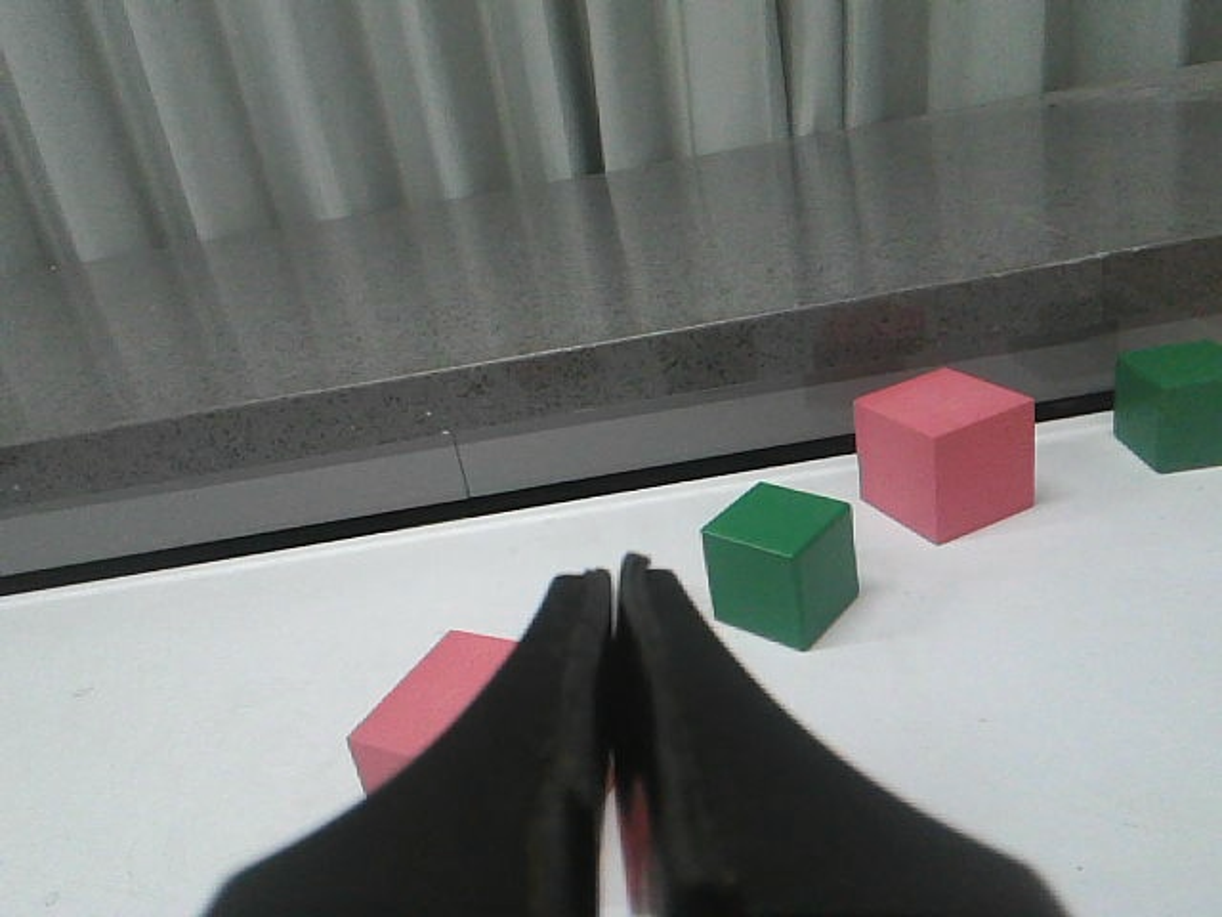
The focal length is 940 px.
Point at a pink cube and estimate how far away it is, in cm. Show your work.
Position in the image: (430, 709)
Edges: (358, 770), (491, 637)
Size in the image = √((491 - 358)² + (770 - 637)²) = 188 px
Real size ≈ 6.2 cm
Distance = focal length × real size / size in the image = 940 × 6.2 / 188 = 31.0 cm
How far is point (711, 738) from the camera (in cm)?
7.4
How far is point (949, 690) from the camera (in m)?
0.370
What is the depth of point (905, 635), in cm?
40.2
